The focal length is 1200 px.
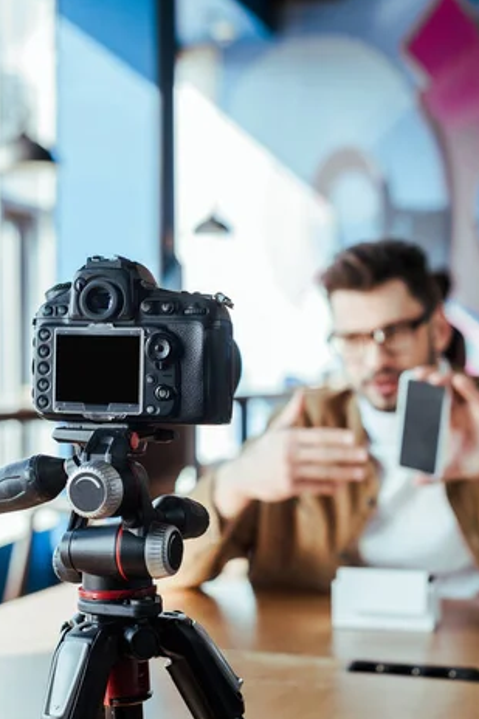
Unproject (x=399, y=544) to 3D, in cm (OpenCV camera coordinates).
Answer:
(29, 34, 219)

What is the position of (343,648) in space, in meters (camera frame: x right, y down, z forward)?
(0.14, 0.39, 1.63)

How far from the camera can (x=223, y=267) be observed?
24.1 feet

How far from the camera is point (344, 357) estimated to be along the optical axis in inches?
92.6

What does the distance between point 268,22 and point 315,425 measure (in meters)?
5.34

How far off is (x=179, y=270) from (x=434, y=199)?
1.90 meters

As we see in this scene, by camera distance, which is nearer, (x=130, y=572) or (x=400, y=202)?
(x=130, y=572)

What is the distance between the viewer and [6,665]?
59.7 inches

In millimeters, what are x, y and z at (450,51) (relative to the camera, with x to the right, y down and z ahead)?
(1209, -1764, 6870)

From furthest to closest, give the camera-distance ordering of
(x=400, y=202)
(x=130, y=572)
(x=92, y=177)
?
(x=400, y=202) → (x=92, y=177) → (x=130, y=572)

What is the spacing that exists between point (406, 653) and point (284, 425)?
0.51 meters

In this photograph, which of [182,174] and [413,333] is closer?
[413,333]

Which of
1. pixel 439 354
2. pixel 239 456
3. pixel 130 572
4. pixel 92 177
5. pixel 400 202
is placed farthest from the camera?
pixel 400 202

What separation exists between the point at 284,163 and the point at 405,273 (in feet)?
16.6

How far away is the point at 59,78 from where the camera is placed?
5.70 metres

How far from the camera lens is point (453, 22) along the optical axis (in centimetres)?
689

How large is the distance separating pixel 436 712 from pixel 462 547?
0.88 metres

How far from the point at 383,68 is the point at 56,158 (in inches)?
101

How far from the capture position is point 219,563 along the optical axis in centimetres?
204

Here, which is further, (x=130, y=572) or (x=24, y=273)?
(x=24, y=273)

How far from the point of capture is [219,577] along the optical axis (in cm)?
216

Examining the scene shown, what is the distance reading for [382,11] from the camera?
278 inches

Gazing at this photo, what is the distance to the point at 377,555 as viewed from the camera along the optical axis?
2.18 metres
